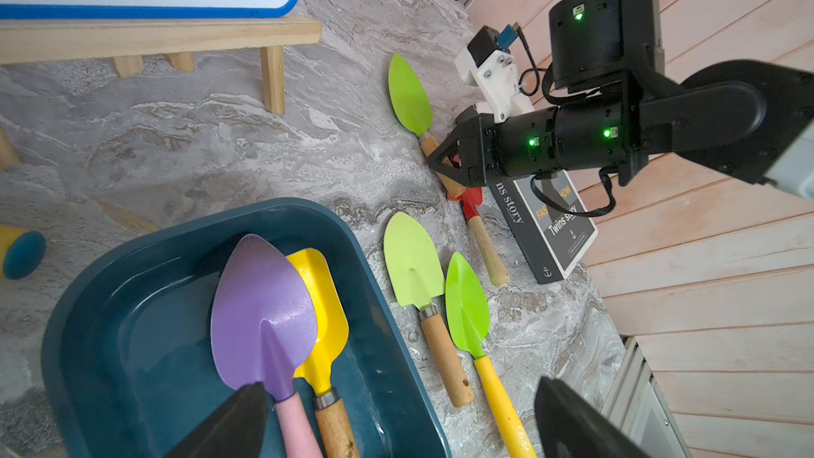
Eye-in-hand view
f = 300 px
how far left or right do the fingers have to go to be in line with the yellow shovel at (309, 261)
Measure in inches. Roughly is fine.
3 in to the left.
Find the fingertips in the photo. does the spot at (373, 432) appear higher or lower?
Lower.
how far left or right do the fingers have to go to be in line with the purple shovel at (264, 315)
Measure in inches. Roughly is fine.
4 in to the left.
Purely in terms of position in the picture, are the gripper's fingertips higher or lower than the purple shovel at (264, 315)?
Lower.
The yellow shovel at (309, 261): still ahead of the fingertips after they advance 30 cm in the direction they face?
Nope.
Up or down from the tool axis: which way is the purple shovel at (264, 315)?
Down.
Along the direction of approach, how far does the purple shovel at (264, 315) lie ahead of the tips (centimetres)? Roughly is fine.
10 cm.
